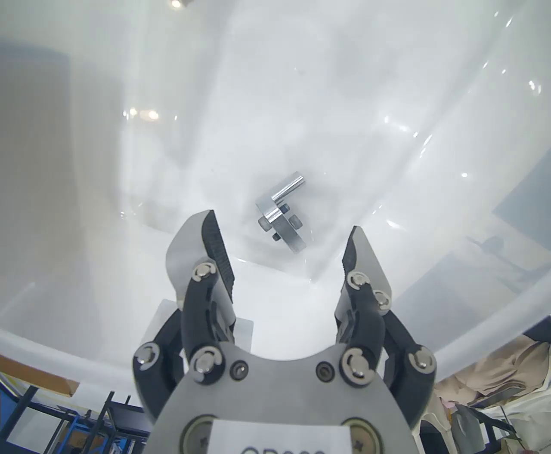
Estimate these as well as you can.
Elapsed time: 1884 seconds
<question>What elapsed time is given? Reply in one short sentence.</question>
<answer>The elapsed time is 1884 seconds.</answer>
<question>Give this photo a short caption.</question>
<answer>Gripper above a metal part</answer>
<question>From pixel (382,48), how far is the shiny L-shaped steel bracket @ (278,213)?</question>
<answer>0.103 meters</answer>
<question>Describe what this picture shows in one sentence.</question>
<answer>A two-fingered robot gripper is held over a glossy white container with a small silvery metal part lying at the bottom.</answer>
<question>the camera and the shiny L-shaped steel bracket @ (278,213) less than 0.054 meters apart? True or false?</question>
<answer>False</answer>
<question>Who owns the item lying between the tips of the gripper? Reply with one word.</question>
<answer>Unknown</answer>
